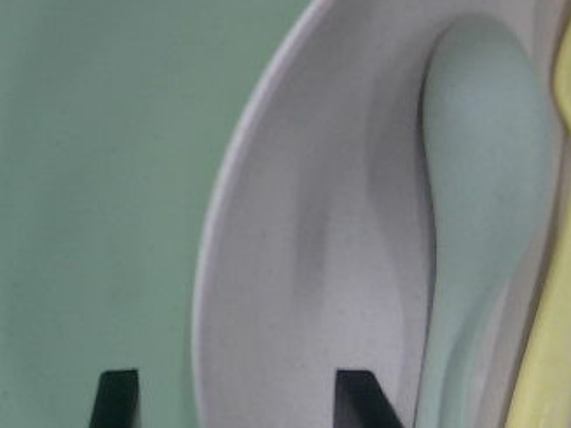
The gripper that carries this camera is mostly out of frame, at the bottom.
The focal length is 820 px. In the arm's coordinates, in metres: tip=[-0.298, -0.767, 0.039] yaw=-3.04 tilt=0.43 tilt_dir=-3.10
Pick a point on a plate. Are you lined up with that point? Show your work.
Plate: at (313, 283)
Where the gripper would land: (200, 385)
Gap right in the image ≈ 0.033 m
Gap up in the image ≈ 0.017 m
Image right, in the arm's axes = (cos(yaw), sin(yaw)) = (cos(-3.04), sin(-3.04)) = (-0.995, -0.101)
Image up, in the arm's axes = (-sin(yaw), cos(yaw)) = (0.101, -0.995)
Move = gap right * image right + gap up * image up = 0.033 * (-0.995, -0.101) + 0.017 * (0.101, -0.995) = (-0.031, -0.020) m
Goal = tip + move = (-0.298, -0.767) + (-0.031, -0.020) = (-0.329, -0.787) m
Length of the move = sqrt((-0.031)^2 + (-0.020)^2) = 0.037 m
Lined up (within 0.02 m)? 0.037 >= 0.02, so no
